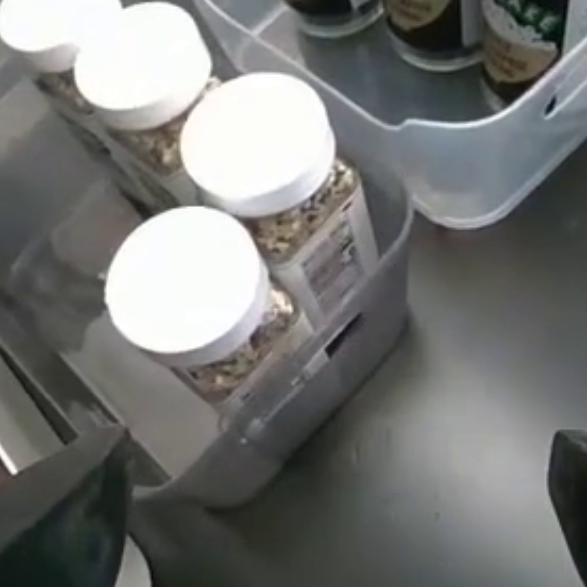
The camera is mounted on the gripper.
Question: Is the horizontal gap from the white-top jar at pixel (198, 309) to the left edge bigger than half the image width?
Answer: no

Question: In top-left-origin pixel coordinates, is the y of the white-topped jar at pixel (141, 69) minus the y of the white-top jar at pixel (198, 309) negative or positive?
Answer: negative

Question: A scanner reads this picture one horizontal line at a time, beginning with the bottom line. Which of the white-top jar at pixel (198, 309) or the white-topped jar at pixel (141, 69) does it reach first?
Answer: the white-top jar

